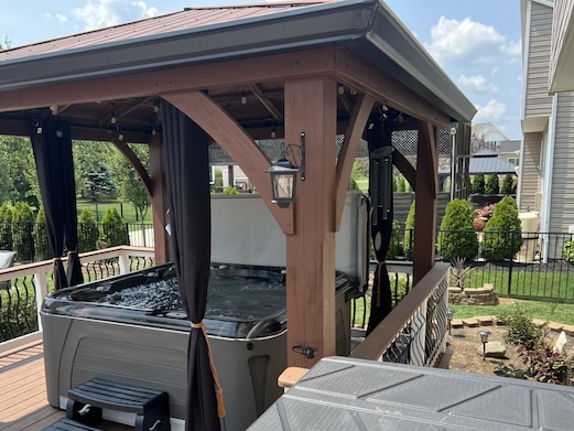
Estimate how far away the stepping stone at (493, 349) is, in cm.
575.0
